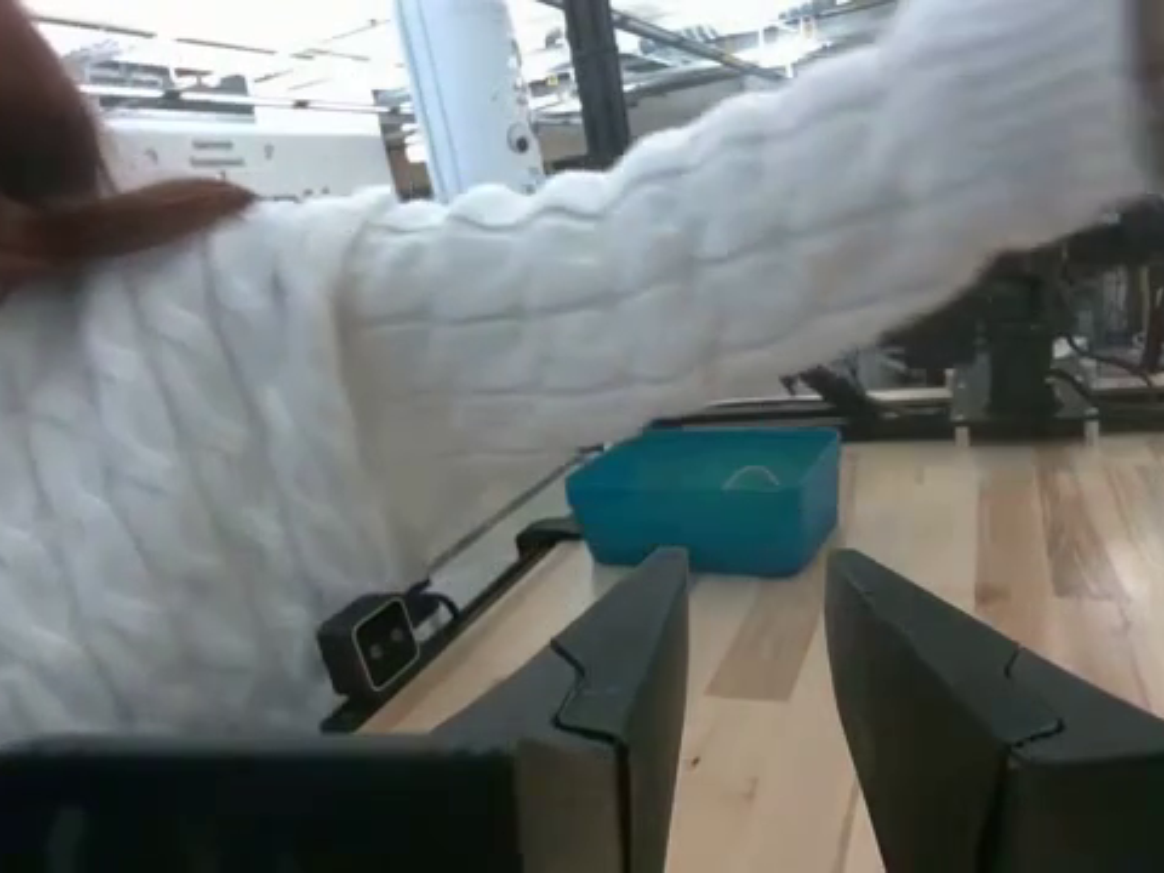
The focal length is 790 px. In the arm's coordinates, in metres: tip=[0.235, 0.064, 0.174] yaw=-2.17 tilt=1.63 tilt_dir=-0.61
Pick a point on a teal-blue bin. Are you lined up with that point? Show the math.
Teal-blue bin: at (716, 493)
Going straight down, the gripper lands: below the picture
Gap right in the picture ≈ -0.007 m
Gap up in the picture ≈ 0.388 m
Picture right, in the arm's axes = (cos(yaw), sin(yaw)) = (cos(-2.17), sin(-2.17)) = (-0.564, -0.826)
Picture up, in the arm's axes = (-sin(yaw), cos(yaw)) = (0.826, -0.564)
Move = gap right × picture right + gap up × picture up = -0.007 × (-0.564, -0.826) + 0.388 × (0.826, -0.564) = (0.324, -0.213) m
Goal = tip + move = (0.235, 0.064) + (0.324, -0.213) = (0.559, -0.149) m
Distance to move = √(0.324² + (-0.213)²) = 0.388 m
Lined up (within 0.02 m)? 0.388 ≥ 0.02, so no
